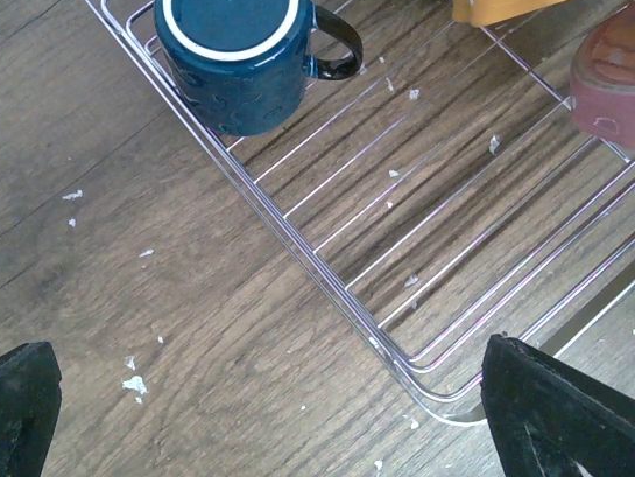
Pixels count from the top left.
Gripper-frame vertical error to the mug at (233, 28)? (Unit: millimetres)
Move the gripper 54 millimetres up.

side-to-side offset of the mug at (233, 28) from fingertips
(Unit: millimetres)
My estimate is 18 millimetres to the left.

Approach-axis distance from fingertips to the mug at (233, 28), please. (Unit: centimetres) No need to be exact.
I'd say 17 centimetres.

